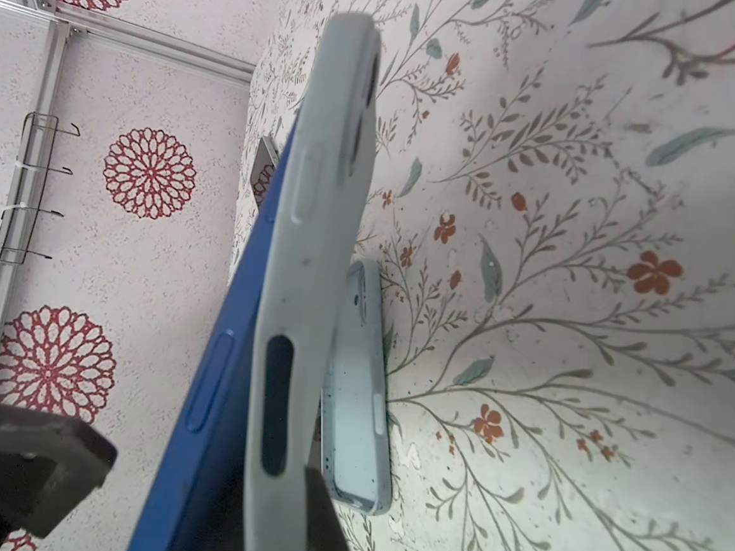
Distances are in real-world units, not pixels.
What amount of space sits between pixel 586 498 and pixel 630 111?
129 millimetres

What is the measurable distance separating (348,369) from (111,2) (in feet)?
2.541

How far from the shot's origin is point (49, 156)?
635mm

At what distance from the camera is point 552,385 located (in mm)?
186

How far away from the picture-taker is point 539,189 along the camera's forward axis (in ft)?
0.662

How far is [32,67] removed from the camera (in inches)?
25.54

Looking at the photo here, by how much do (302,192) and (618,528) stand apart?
0.149 metres

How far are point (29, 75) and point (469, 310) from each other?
85.2cm

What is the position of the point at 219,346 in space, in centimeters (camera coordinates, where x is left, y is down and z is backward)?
(2.9, 1.3, -7.9)

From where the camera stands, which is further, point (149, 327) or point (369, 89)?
point (149, 327)

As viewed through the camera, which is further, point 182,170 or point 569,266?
point 182,170

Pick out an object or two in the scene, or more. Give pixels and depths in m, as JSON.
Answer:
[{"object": "blue phone", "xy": [222, 381], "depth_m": 0.077}, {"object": "light blue case", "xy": [354, 394], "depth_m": 0.304}, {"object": "grey phone case", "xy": [308, 247], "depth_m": 0.083}]

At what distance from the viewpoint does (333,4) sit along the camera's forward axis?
0.451 meters

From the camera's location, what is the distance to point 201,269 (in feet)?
2.550

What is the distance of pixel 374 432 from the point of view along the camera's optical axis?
26.3 cm

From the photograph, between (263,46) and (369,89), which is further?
(263,46)

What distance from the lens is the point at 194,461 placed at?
0.240 feet

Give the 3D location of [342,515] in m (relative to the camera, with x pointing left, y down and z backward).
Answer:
(0.021, 0.154, -0.305)
